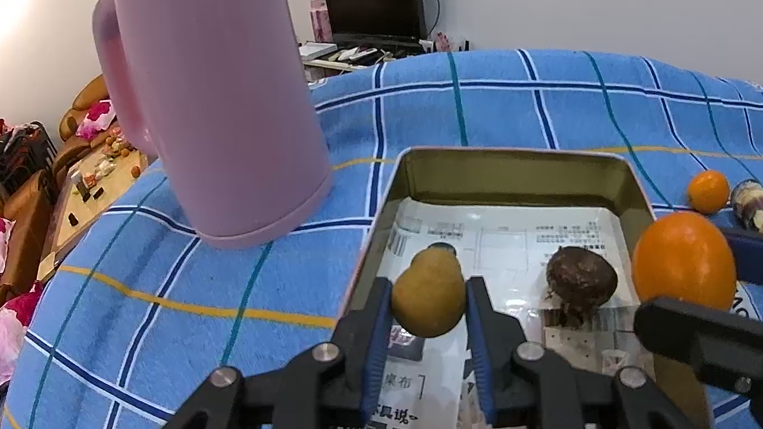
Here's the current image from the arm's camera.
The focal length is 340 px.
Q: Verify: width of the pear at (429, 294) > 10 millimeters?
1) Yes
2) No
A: 1
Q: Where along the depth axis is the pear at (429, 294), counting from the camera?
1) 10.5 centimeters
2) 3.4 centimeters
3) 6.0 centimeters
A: 1
